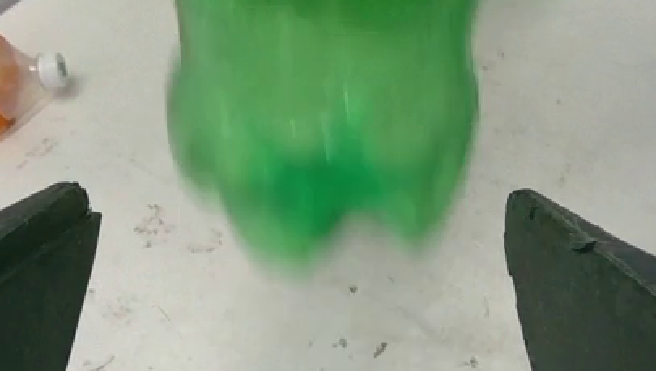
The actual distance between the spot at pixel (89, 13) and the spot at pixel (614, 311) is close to 685 mm.
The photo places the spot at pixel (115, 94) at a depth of 610 mm.
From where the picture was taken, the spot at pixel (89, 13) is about 692 mm away.
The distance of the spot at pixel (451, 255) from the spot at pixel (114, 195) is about 257 mm.
